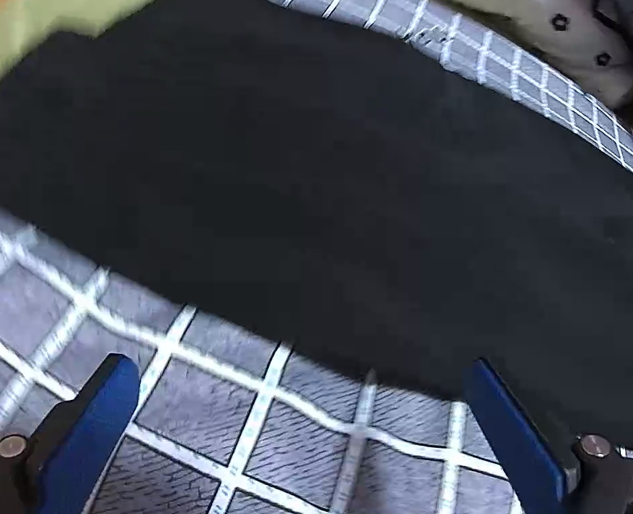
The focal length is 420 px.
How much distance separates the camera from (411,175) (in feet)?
0.707

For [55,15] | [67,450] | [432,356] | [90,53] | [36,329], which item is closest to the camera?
[67,450]

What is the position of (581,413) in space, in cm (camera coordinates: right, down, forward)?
(13.4, 7.9, 16.8)

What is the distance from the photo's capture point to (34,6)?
0.247 m

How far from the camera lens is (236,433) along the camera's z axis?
14.0 cm

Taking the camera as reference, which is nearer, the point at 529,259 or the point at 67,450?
the point at 67,450

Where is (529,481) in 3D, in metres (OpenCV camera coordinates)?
(0.047, 0.050, 0.074)

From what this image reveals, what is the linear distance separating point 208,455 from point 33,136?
162mm

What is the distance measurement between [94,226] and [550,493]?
177 mm

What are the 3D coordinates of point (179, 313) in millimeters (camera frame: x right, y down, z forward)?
(-55, 23, 160)

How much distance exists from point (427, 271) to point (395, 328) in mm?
33

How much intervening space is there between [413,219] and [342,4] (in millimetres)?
303

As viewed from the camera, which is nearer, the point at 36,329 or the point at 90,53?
the point at 36,329

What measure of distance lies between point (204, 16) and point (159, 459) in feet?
0.994

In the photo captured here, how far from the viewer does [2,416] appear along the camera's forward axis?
0.354ft

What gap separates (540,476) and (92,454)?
0.320 feet

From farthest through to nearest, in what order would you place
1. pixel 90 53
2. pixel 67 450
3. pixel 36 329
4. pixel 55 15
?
pixel 55 15 > pixel 90 53 > pixel 36 329 > pixel 67 450

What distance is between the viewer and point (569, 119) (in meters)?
0.392

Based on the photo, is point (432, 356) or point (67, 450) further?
point (432, 356)

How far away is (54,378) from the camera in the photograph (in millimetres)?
126

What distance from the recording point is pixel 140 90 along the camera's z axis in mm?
191

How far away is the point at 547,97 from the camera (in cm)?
39.6

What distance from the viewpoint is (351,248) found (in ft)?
0.600
